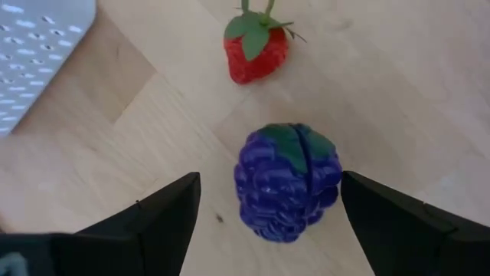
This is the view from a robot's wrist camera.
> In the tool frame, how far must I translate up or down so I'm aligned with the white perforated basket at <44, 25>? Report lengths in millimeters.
Move 67 millimeters up.
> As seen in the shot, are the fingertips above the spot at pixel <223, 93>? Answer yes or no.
No.
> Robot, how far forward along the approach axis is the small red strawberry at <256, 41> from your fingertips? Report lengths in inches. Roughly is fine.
1 inch more.
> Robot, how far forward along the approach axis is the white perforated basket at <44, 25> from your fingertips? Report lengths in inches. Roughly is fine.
2 inches more.
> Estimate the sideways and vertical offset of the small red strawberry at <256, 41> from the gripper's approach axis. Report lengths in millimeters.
You'd move 6 millimeters to the left and 58 millimeters up.
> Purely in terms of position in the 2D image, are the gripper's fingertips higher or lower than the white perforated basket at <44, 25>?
In the 2D image, the gripper's fingertips appear lower than the white perforated basket at <44, 25>.
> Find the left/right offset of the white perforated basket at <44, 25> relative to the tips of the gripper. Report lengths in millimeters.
That's 119 millimeters to the left.
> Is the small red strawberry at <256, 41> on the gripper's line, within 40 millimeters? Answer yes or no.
no
